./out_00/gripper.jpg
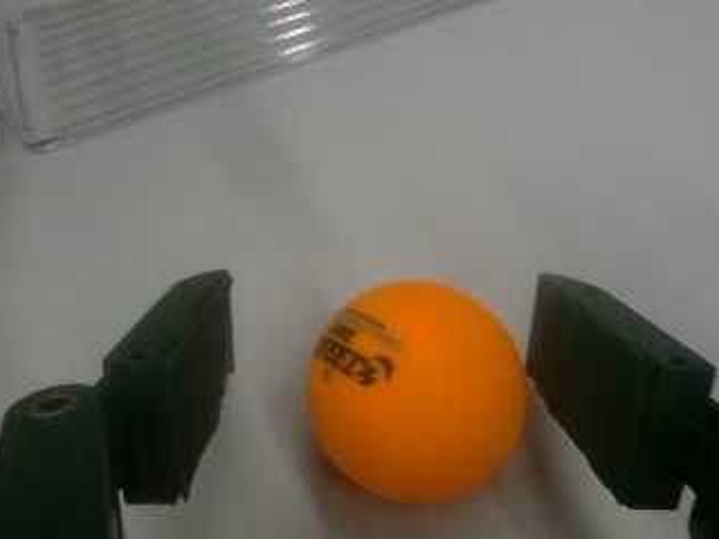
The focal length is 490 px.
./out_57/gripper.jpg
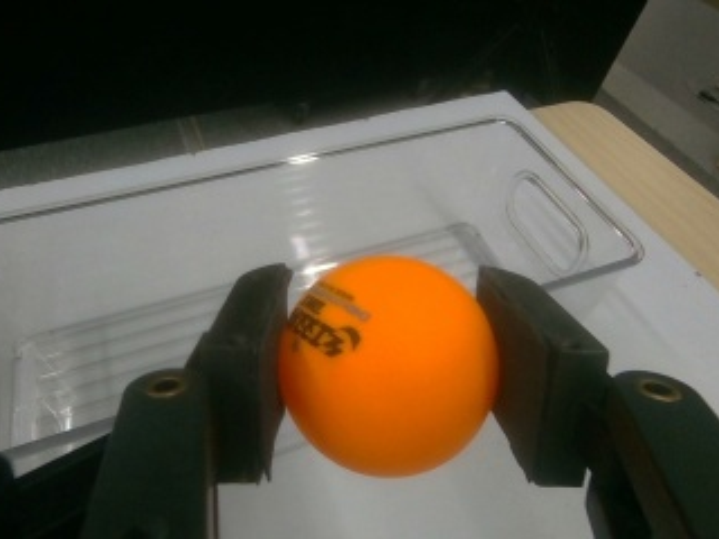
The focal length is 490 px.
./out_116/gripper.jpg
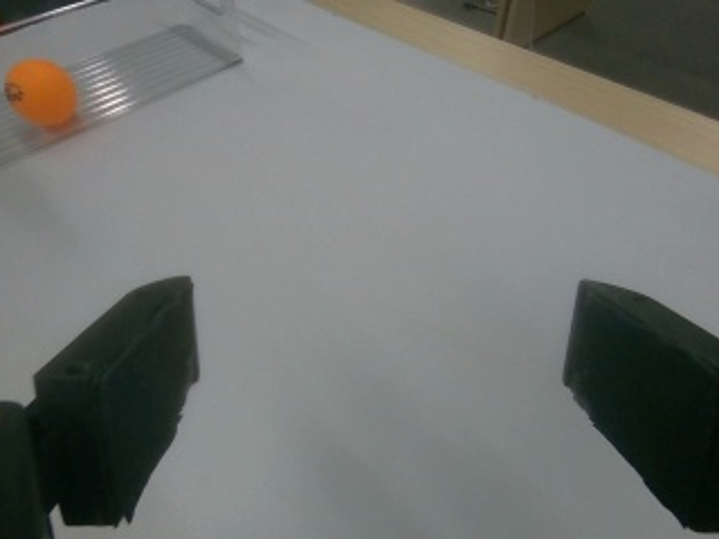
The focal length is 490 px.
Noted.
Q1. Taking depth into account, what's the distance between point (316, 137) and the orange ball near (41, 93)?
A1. I get 17.2cm.

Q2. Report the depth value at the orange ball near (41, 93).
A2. About 29.2cm from the camera.

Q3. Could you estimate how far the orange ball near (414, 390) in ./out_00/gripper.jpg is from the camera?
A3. It's roughly 7.7cm from the lens.

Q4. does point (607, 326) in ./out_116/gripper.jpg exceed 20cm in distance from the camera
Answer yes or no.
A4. No.

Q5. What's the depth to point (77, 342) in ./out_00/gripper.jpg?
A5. Depth: 12.5cm.

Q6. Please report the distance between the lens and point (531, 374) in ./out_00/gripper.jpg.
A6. Around 9.6cm.

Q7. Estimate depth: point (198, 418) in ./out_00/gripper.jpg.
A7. About 7.5cm.

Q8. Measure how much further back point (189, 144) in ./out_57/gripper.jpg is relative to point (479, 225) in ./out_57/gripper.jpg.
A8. 100.2cm behind.

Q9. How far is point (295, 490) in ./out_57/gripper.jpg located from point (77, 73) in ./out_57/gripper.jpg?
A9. The distance is about 112.2cm.

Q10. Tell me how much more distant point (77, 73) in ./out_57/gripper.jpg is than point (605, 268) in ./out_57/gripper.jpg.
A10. Close to 82.7cm.

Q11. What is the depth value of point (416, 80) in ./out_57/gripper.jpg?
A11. Estimated at 139.4cm.

